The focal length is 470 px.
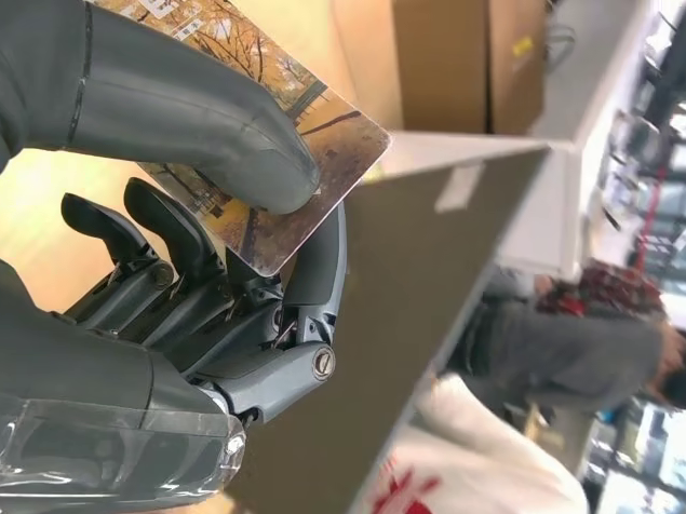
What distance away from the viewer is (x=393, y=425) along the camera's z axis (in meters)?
0.28

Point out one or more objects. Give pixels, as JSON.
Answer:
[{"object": "card", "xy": [344, 135]}]

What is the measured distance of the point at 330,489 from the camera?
0.26 m

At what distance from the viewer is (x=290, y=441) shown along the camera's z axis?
0.30m

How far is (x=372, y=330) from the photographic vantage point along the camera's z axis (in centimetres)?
35.2

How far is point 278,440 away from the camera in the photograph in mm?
307
